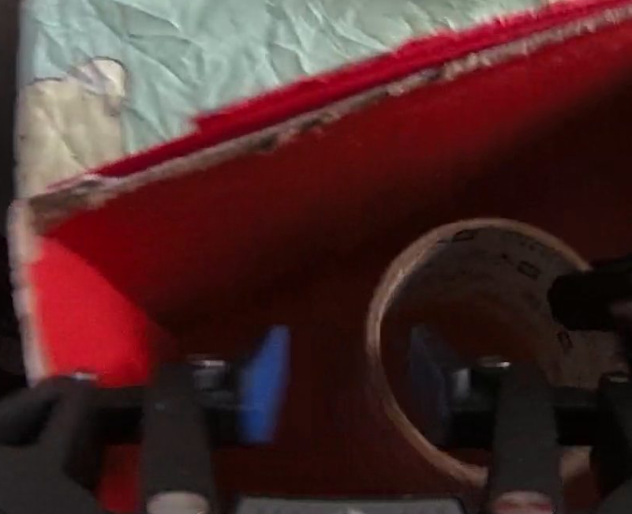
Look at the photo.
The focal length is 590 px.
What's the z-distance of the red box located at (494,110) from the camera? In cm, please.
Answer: 16.6
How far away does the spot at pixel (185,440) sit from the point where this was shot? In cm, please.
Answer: 8.0
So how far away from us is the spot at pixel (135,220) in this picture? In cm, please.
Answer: 15.4
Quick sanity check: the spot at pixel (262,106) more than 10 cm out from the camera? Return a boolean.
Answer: True
